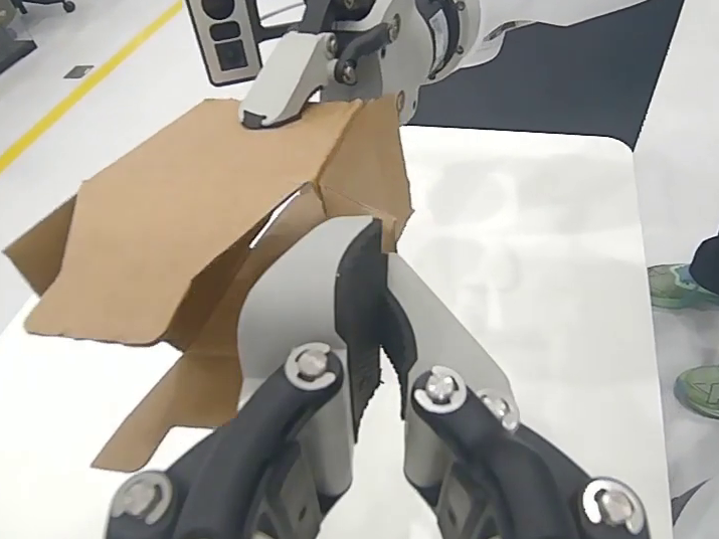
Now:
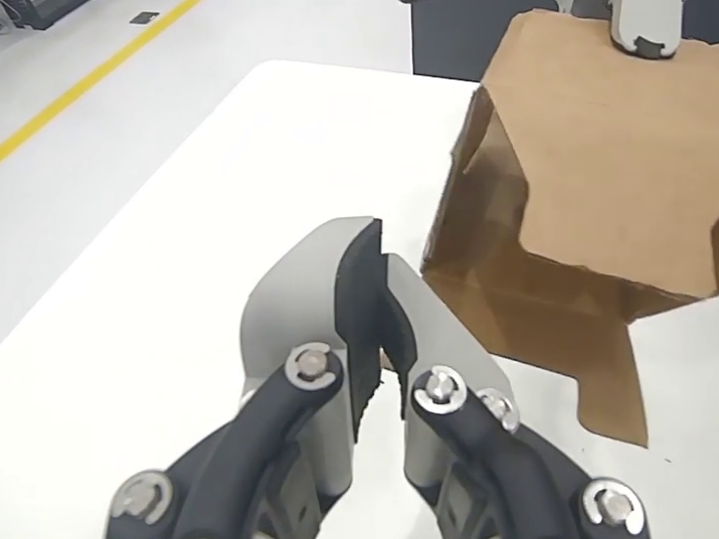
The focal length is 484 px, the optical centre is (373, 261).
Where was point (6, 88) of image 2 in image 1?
out of view
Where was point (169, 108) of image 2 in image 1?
[110, 161]
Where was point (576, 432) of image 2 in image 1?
hidden
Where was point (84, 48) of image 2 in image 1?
[19, 108]
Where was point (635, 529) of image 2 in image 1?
on the gripper
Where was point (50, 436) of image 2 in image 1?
out of view
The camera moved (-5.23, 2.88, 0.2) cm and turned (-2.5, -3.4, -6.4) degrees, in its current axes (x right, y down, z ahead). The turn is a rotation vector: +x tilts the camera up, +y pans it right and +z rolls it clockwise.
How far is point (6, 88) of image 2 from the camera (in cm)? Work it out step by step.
Same point in image 1: out of view, so can't triangulate
Estimated depth ≈ 204.4 cm
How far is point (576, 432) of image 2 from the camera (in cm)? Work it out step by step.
Same point in image 1: hidden, so can't triangulate
Estimated depth ≈ 33.0 cm
